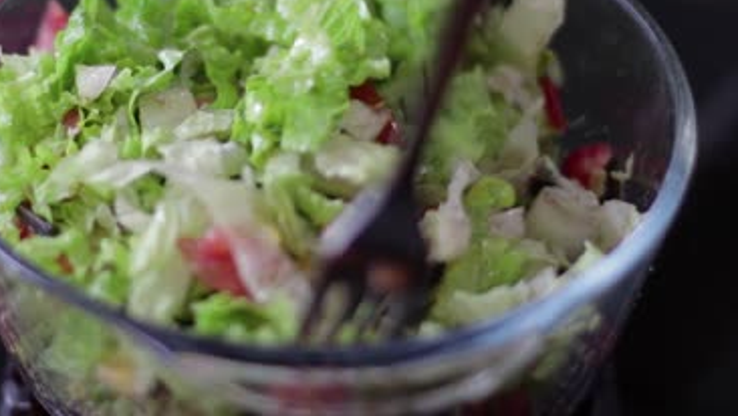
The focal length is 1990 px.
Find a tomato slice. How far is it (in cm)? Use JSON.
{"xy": [214, 263], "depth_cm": 52.6}
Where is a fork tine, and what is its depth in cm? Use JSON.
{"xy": [315, 307], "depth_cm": 50.0}
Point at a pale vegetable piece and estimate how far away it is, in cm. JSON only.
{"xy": [247, 235], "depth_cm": 52.6}
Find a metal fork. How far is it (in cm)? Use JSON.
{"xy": [390, 217], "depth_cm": 49.9}
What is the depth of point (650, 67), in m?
0.600
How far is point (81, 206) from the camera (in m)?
0.556
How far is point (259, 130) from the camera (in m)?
0.562
